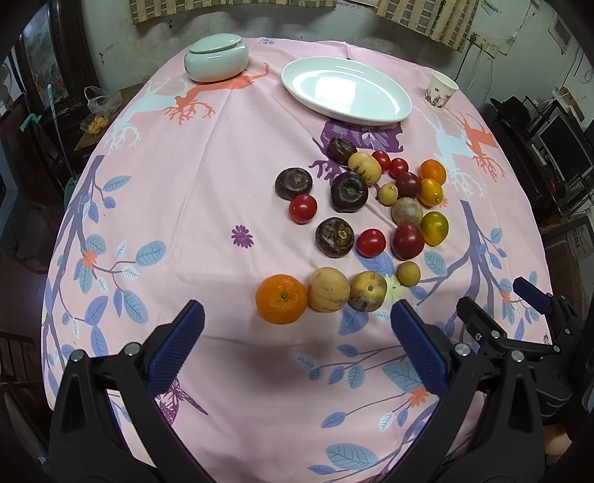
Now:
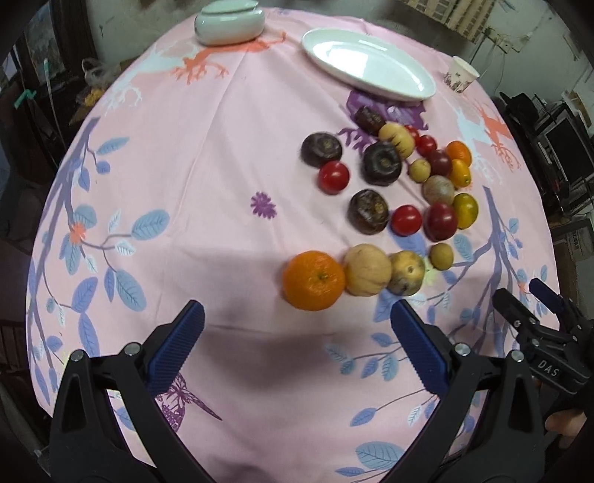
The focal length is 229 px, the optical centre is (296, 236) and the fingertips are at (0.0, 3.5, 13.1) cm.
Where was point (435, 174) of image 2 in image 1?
[403, 197]
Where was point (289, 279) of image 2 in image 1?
[258, 298]
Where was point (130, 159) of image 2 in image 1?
[132, 196]
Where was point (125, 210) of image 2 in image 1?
[130, 240]
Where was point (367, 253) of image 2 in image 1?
[325, 276]
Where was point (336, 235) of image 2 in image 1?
[304, 260]
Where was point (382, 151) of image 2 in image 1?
[348, 181]
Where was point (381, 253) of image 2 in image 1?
[340, 274]
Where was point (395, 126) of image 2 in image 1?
[362, 155]
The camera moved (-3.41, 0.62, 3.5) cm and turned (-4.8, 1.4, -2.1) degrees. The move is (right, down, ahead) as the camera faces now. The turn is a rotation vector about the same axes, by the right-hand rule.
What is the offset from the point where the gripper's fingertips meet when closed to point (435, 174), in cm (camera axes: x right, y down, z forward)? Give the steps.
Match in image 1: (403, 197)
Lens distortion: too large to triangulate
Depth ≈ 23.4 cm
Right of the camera ≈ 16.9 cm
Down from the camera ≈ -7.5 cm
From the fingertips = (right, down, depth) − fingertips = (16.9, -7.5, 23.4) − (0.0, 3.5, 13.1) = (16.9, -11.0, 10.3) cm
Between the fingers? no
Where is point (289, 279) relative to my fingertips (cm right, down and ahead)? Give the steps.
Match in image 1: (258, 298)
Lens distortion: small
Without the rotation = (258, 298) rotated by (4.8, -1.4, 2.1) degrees = (251, 277)
Parallax in x = 251 − 289 = -38 px
Pixels from centre = 251 − 296 = -45 px
Depth = (focal length × move right − pixels from centre × move ahead) / parallax = (229 × (-3.41) − (-45) × 3.5) / (-38) = (-780.89 − (-157.5)) / (-38) = -623.39 / (-38) = 16.4 cm
Right of the camera = (x − centre x) × depth / focal length = (289 − 296) × 16.4 / 229 = -0.5 cm
Down from the camera = (y − centre y) × depth / focal length = (279 − 236) × 16.4 / 229 = 3.1 cm
From the fingertips = (right, down, depth) − fingertips = (-0.5, 3.1, 16.4) − (0.0, 3.5, 13.1) = (-0.5, -0.4, 3.3) cm
Between the fingers? no
